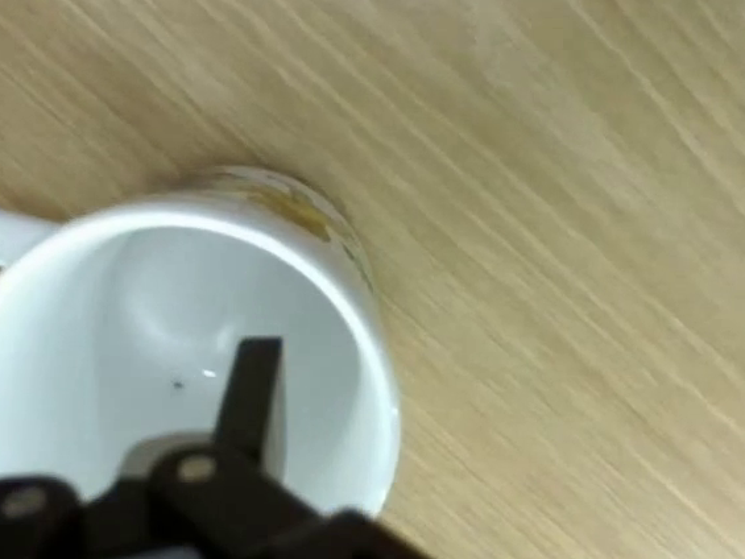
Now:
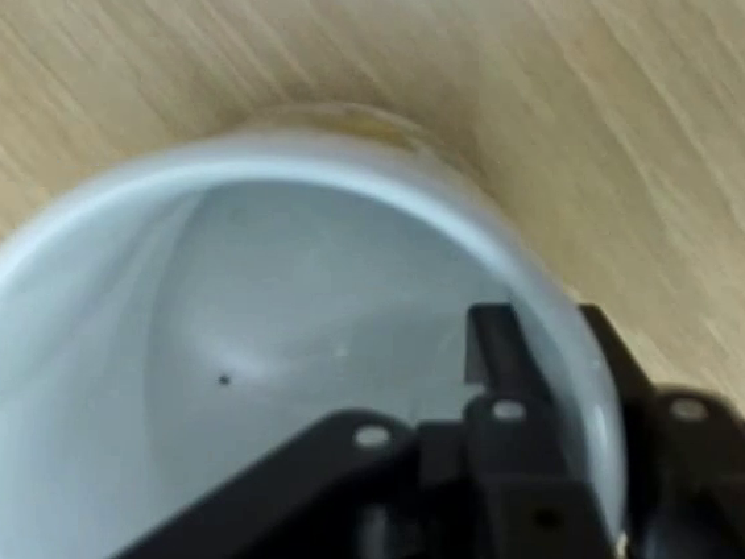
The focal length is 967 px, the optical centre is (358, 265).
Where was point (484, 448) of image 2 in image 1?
on the gripper
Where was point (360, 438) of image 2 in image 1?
on the gripper
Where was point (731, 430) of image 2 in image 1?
on the gripper
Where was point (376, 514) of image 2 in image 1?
on the gripper
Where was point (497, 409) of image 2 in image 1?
on the gripper
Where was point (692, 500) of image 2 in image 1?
on the gripper
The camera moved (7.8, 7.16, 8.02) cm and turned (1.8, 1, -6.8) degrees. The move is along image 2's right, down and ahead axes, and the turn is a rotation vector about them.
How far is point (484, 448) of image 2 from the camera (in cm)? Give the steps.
In image 1: it moves with the camera, so can't triangulate
Depth by eye ≈ 11.9 cm
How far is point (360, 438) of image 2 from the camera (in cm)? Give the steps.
In image 1: it moves with the camera, so can't triangulate
Depth by eye ≈ 11.9 cm
